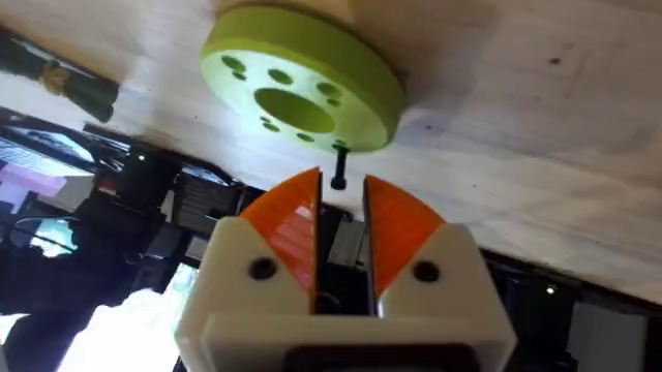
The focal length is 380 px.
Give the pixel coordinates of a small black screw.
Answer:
[338, 169]

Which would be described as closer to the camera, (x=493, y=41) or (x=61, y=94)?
(x=493, y=41)

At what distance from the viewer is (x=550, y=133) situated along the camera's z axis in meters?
0.15

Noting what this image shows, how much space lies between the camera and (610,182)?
6.74 inches

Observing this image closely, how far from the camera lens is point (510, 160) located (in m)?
0.18

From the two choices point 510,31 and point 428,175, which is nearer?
point 510,31

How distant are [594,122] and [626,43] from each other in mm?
42

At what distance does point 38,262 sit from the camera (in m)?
0.40

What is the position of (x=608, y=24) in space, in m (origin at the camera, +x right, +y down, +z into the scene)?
(0.069, -0.040, 0.095)

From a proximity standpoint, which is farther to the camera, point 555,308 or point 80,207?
point 80,207

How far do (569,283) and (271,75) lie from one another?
36.5 centimetres

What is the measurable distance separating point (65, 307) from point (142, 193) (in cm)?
14.9

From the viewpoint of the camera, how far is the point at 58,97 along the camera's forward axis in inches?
15.98

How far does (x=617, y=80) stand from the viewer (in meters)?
0.11

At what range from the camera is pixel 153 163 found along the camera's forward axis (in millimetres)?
493

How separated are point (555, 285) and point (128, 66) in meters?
0.42

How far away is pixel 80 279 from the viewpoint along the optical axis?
1.388 ft

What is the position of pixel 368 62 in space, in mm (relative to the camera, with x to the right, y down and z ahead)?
(12, -42, 134)
